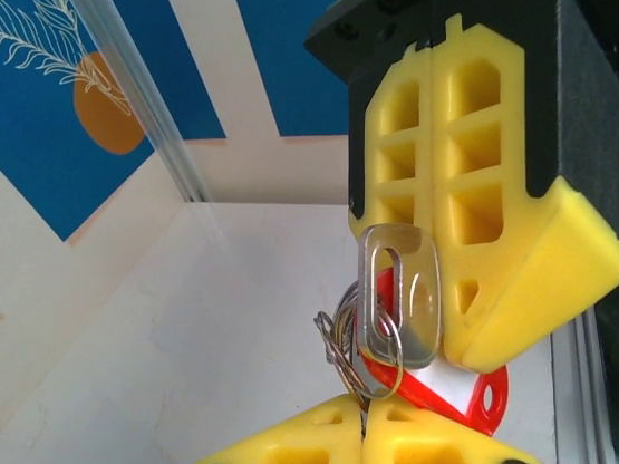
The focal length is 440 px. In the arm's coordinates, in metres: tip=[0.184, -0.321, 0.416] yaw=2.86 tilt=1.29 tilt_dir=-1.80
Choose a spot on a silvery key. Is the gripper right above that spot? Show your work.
Silvery key: at (404, 299)
Where the gripper would land: (364, 416)
Offset right in the picture ≈ 0.013 m
Offset up in the picture ≈ 0.007 m
Picture right, in the arm's axes = (cos(yaw), sin(yaw)) = (cos(2.86), sin(2.86)) = (-0.961, 0.278)
Picture up, in the arm's axes = (-sin(yaw), cos(yaw)) = (-0.278, -0.961)
Move = offset right × picture right + offset up × picture up = 0.013 × (-0.961, 0.278) + 0.007 × (-0.278, -0.961) = (-0.014, -0.003) m
Target = tip + move = (0.184, -0.321) + (-0.014, -0.003) = (0.170, -0.324) m
Length of the move = √((-0.014)² + (-0.003)²) = 0.014 m
Lined up (within 0.02 m)? 0.014 < 0.02, so yes
